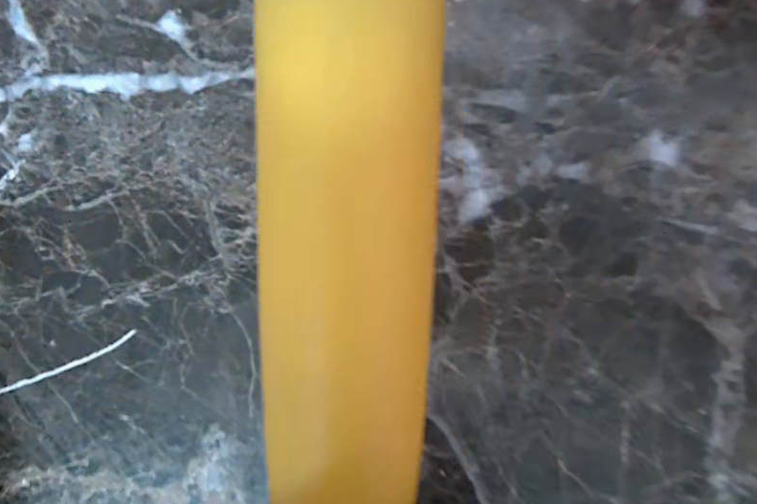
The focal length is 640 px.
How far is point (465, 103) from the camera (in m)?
0.157
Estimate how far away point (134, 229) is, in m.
0.174
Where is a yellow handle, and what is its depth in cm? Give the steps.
Pixel: (346, 19)
Edges: (262, 354), (428, 354)
Span in pixels = 428 - 262 = 166 px
Actual span ≈ 2.2 cm
Depth = focal length × actual span / span in pixels = 640 × 2.2 / 166 = 8.5 cm
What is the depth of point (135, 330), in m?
0.173
